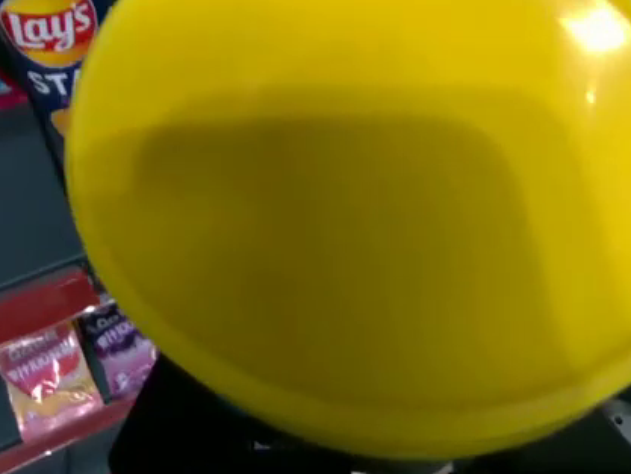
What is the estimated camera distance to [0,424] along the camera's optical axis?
687 millimetres

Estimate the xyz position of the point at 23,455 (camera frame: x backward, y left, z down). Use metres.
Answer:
(-0.682, 0.405, 0.303)

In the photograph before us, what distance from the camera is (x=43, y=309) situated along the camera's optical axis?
37.3 cm

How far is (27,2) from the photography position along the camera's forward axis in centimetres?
24.9

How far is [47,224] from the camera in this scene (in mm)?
387

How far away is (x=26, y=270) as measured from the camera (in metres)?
0.367

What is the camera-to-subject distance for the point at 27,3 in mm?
250

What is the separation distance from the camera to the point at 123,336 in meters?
0.740

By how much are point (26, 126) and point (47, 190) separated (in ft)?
0.237

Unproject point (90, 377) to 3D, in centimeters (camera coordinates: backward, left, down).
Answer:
(-71.7, 32.6, 20.4)

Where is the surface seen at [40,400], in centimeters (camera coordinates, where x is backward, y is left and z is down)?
(-69.8, 39.0, 23.2)

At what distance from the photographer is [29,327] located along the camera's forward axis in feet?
1.240

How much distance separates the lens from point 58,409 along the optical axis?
701 millimetres
